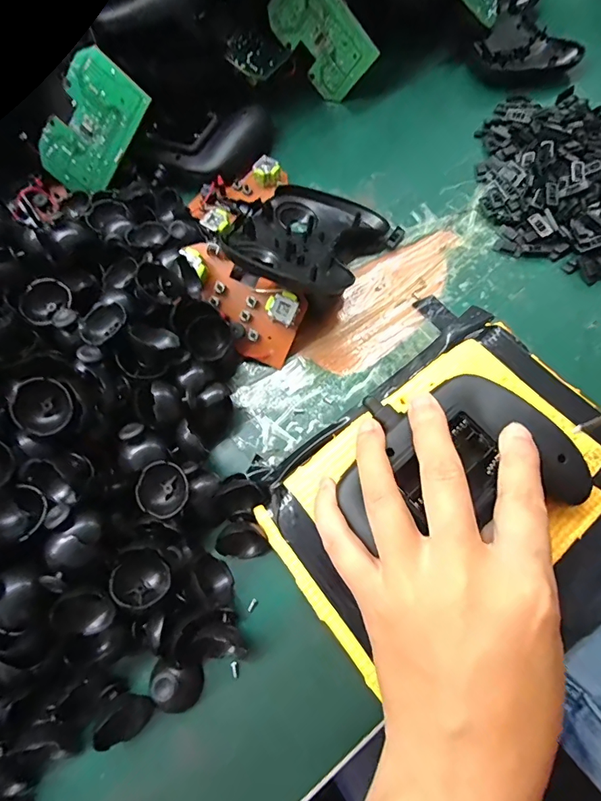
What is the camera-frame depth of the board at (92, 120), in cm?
30.3
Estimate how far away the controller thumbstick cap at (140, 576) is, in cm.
20.7
